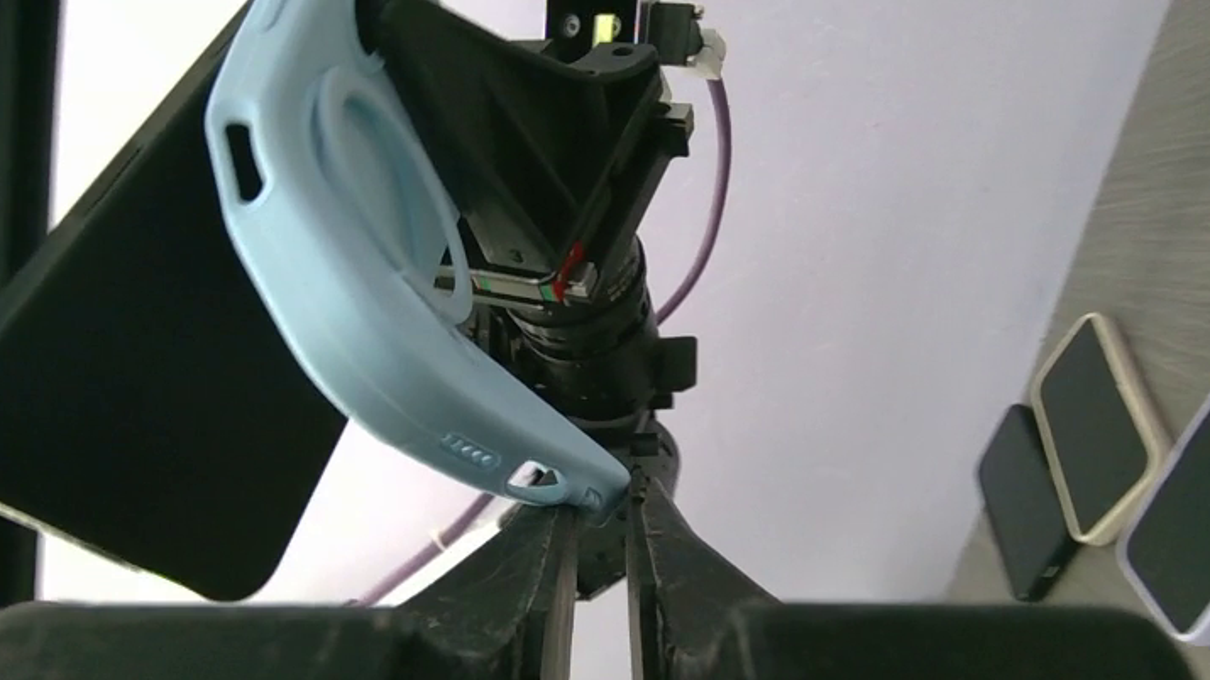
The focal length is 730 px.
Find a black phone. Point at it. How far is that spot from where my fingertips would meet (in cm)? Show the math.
Where the fingertips would meet: pixel (601, 488), depth ≈ 14.9 cm
Black phone: pixel (121, 418), depth ≈ 13.0 cm
Forward = object depth − fingertip depth = 13.0 − 14.9 = -1.9 cm
Right of the fingertips ≈ -8.6 cm
Down from the fingertips ≈ -1.4 cm
Total distance = √(forward² + right² + down²) = √((-1.9)² + (-8.6)² + (-1.4)²) = 8.9 cm
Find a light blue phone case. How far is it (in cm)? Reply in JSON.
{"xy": [341, 220], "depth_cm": 11.9}
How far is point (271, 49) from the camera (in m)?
0.129
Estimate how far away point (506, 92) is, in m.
0.203
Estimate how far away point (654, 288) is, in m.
0.679
